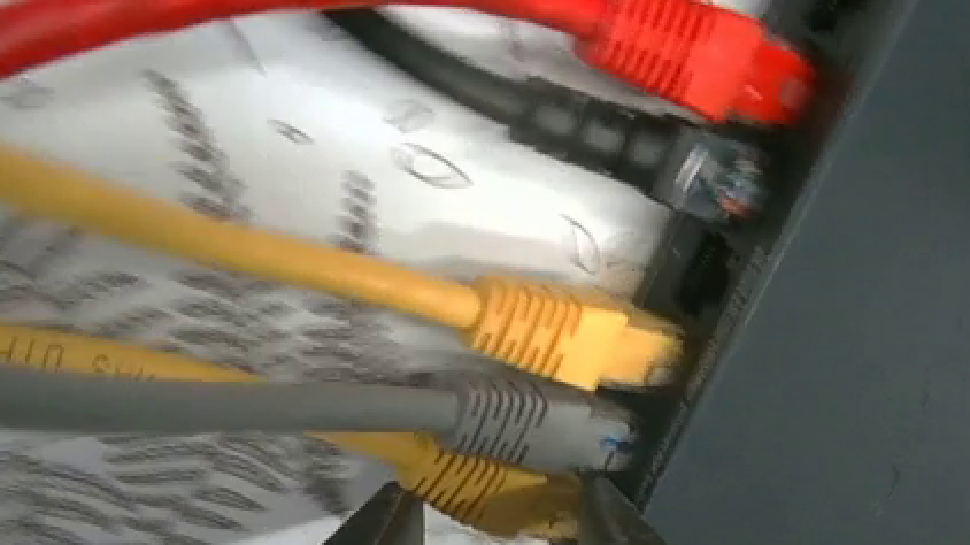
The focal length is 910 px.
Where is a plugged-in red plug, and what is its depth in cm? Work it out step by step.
Pixel: (695, 54)
Opposite edges: (681, 103), (713, 5)
Span in pixels = √((713 − 681)² + (103 − 5)²) = 103 px
Real span ≈ 1.3 cm
Distance = focal length × real span / span in pixels = 910 × 1.3 / 103 = 11.5 cm
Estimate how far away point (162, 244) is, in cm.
11.5
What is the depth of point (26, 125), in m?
0.105
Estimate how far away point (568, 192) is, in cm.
13.7
